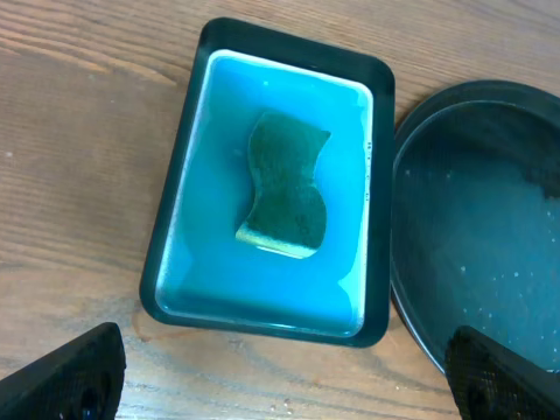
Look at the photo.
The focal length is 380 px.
Q: what's the forward distance to the green sponge at (281,228) from the fingertips along the gripper's axis
(Unit: inches) Answer in JSON.
A: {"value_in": 7.6}
